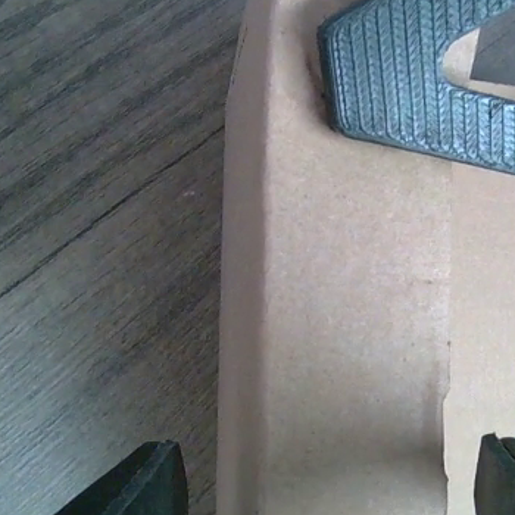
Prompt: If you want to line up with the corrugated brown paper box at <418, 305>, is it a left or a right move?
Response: right

